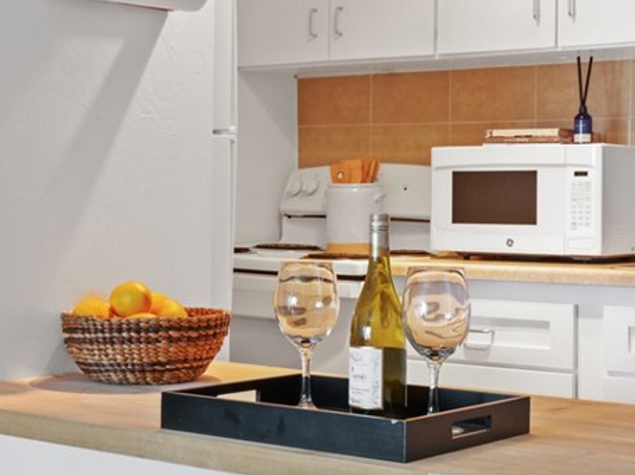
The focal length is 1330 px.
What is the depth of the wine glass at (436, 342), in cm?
155.5
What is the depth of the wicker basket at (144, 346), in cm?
201.6
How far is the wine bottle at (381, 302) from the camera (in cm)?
164.6
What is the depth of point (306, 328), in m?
1.679
